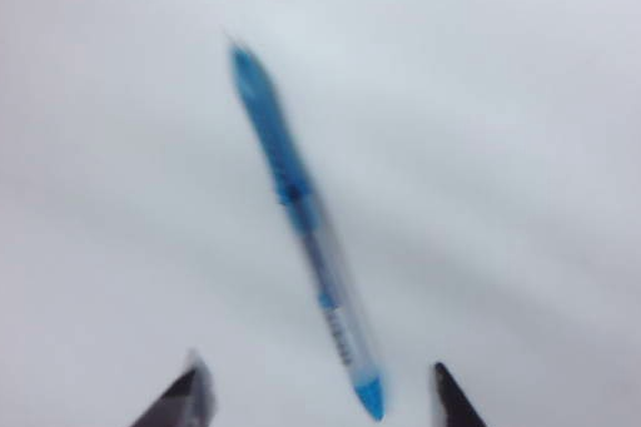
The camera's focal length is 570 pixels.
Question: How far away from the fingertips is the pen at (x=294, y=190)?
Answer: 98 mm

